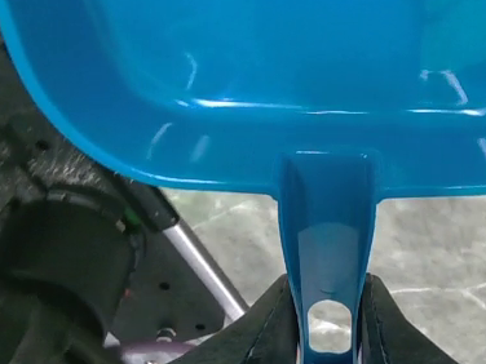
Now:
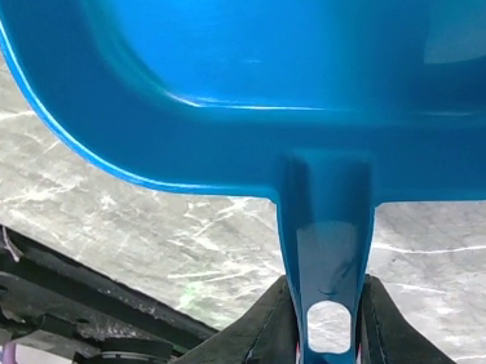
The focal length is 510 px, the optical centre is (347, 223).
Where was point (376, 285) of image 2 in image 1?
on the gripper
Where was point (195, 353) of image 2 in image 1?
on the gripper
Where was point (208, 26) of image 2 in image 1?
out of view
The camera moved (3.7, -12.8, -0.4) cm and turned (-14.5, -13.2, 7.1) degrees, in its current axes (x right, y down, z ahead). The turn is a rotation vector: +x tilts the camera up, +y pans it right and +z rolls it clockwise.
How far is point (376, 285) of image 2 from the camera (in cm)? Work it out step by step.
Match in image 1: it moves with the camera, so can't triangulate
Depth by eye ≈ 13.2 cm
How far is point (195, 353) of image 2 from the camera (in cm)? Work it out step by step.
Match in image 1: it moves with the camera, so can't triangulate
Depth by eye ≈ 8.8 cm
